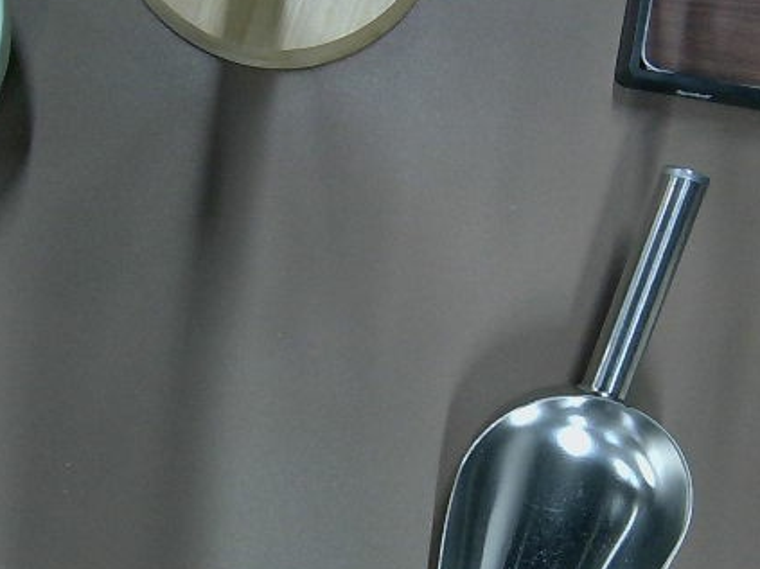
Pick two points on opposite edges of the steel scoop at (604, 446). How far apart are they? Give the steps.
True size ≈ 7.8 cm
Edge pixels: (533, 400), (690, 501)
Size in the image = √((690 − 533)² + (501 − 400)²) = 187 px
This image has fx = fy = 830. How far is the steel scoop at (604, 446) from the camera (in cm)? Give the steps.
Depth = focal length × true size ÷ size in the image = 830 × 7.8 ÷ 187 = 34.6 cm
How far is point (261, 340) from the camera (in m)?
0.374
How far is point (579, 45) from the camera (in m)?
0.376
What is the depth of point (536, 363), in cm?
37.9
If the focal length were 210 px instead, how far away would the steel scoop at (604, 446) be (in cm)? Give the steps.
Depth = focal length × true size ÷ size in the image = 210 × 7.8 ÷ 187 = 8.8 cm
